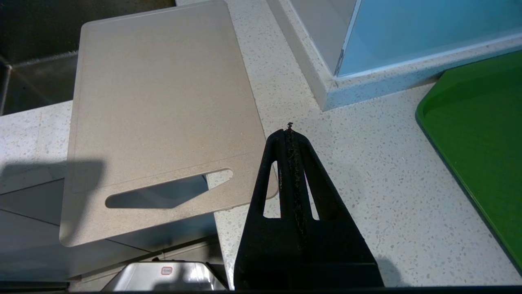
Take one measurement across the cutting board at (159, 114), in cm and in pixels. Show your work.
Actual size ≈ 26.1 cm
Endpoints: (70, 136), (251, 93)
Size in pixels = sqrt((251 - 70)^2 + (136 - 93)^2) = 186 px
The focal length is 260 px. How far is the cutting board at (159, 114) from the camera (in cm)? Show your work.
Distance = focal length * actual size / size in pixels = 260 * 26.1 / 186 = 36.5 cm
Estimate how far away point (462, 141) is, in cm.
34.9
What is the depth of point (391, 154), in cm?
34.0
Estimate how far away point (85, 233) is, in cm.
29.0
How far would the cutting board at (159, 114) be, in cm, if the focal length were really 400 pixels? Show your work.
Distance = focal length * actual size / size in pixels = 400 * 26.1 / 186 = 56.1 cm
